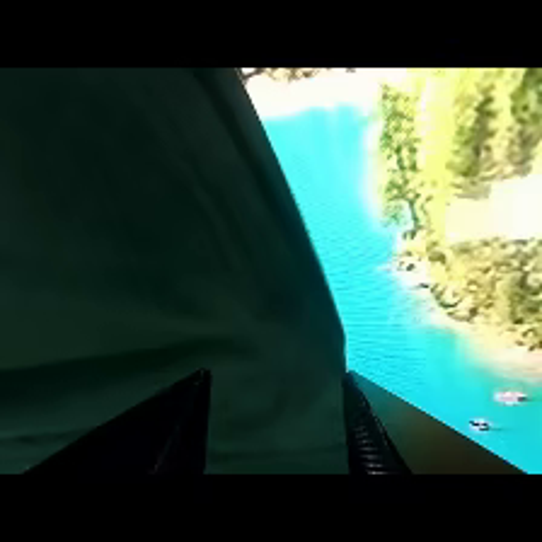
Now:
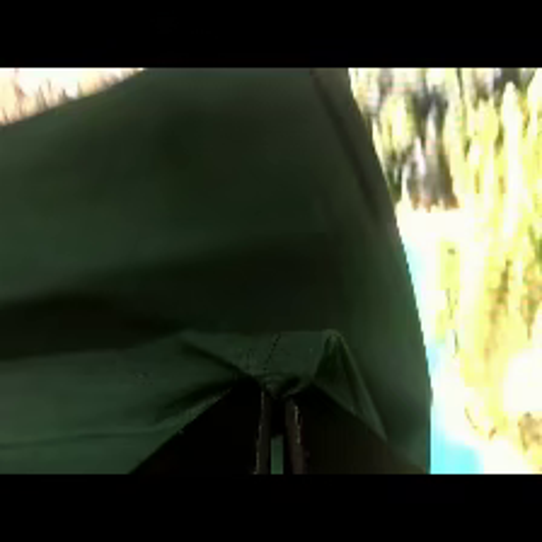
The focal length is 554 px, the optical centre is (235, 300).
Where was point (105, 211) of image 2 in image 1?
out of view
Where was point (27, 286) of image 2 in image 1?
out of view
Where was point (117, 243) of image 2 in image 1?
out of view
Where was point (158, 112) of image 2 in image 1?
out of view
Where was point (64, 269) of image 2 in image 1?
out of view
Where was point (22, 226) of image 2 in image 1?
out of view
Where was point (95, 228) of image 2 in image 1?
out of view
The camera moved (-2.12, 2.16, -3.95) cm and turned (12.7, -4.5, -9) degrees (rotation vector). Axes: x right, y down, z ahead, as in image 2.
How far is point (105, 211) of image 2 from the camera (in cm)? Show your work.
In image 1: out of view, so can't triangulate
Depth ~ 22.0 cm
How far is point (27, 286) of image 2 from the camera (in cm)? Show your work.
In image 1: out of view, so can't triangulate
Depth ~ 22.7 cm
